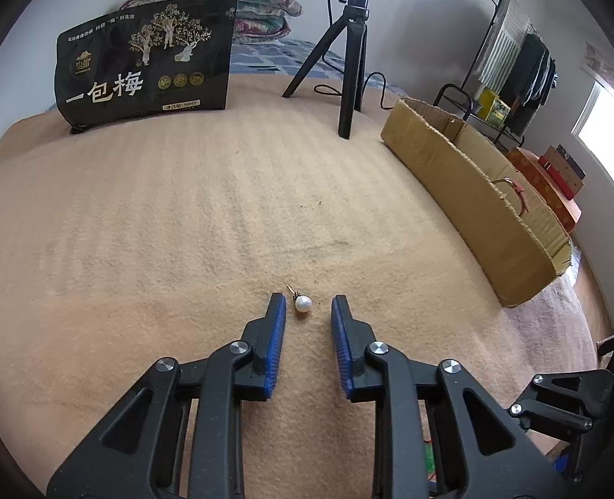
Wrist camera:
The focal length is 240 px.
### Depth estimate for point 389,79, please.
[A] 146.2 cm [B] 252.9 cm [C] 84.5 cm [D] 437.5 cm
A

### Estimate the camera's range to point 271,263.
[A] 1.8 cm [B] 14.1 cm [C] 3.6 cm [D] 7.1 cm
B

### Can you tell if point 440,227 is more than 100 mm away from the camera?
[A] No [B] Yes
B

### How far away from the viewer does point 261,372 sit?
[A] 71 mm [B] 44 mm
A

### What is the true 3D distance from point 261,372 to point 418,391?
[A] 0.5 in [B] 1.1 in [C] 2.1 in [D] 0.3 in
C

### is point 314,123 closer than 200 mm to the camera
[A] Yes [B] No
B

